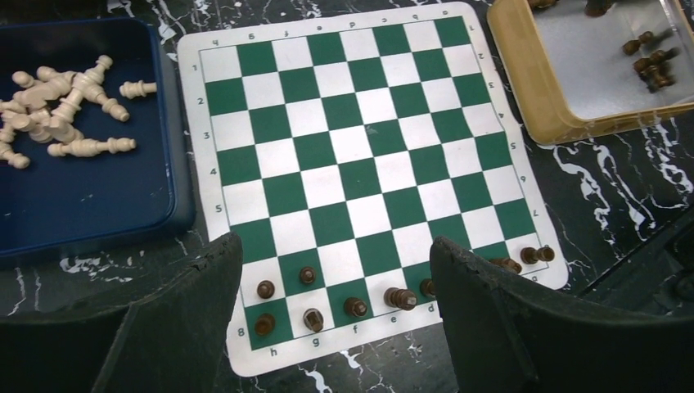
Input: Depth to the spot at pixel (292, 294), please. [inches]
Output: 12.5 inches
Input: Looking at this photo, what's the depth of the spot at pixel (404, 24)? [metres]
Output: 0.394 metres
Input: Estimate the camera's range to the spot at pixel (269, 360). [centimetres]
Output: 30.2 centimetres
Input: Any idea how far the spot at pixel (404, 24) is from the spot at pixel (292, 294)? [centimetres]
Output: 31.4 centimetres
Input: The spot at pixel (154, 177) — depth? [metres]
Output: 0.322 metres
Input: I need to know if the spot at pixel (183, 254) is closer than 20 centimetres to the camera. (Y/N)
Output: N
